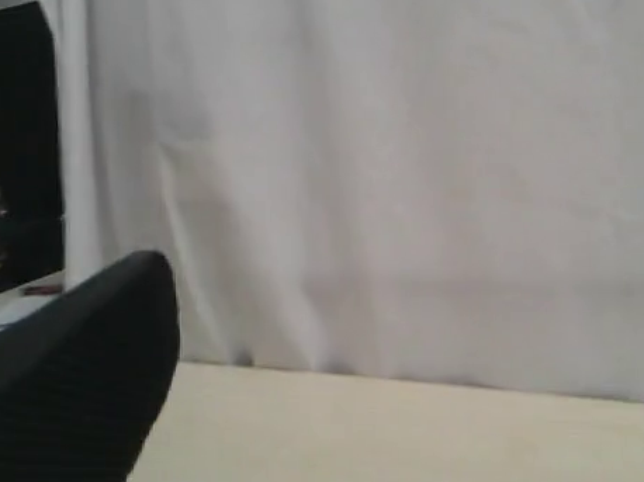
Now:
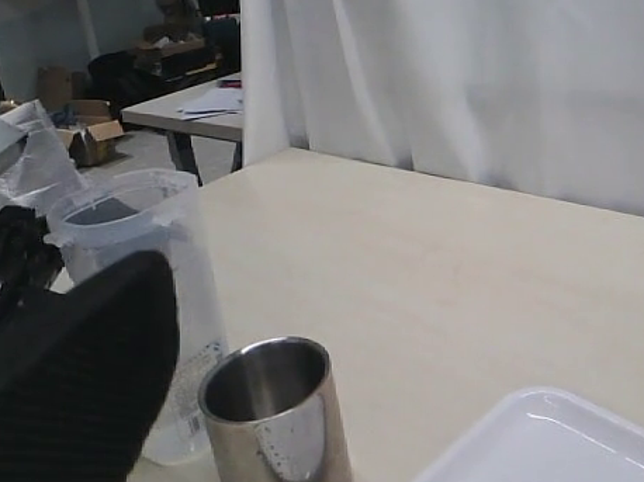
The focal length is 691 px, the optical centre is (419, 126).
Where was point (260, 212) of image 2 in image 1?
hidden
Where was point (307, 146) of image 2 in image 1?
hidden
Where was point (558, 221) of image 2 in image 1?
[398, 400]
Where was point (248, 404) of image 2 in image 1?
out of view
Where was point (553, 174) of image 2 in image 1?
[388, 355]
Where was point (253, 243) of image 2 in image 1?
hidden
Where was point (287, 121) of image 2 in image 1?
hidden
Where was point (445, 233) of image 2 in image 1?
[291, 430]
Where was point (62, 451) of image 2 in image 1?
on the gripper
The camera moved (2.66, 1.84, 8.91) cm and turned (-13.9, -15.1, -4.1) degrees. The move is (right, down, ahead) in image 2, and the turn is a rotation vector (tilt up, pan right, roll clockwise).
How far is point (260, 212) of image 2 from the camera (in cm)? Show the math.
Same point in image 1: hidden, so can't triangulate
Depth by eye ≈ 79.8 cm
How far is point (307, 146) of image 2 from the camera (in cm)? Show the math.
Same point in image 1: hidden, so can't triangulate
Depth by eye ≈ 99.6 cm
